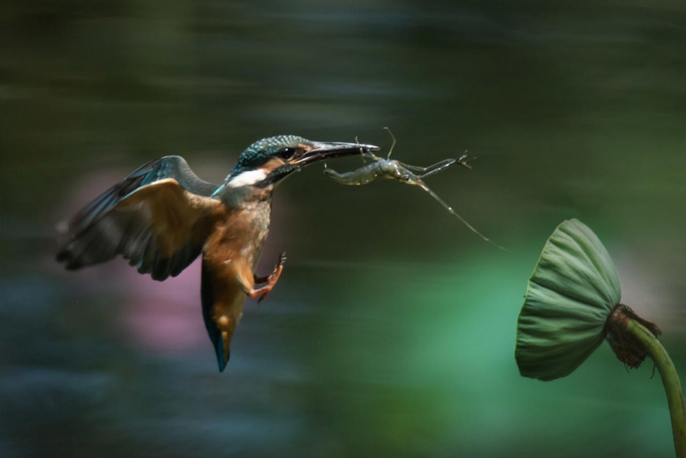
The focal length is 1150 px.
Give an estimate of the overall length of the green seed pod.
(a) 3.6 cm
(b) 7.8 cm
b
What's the distance to the green seed pod from the camera position?
(a) 56.3 cm
(b) 123.4 cm
a
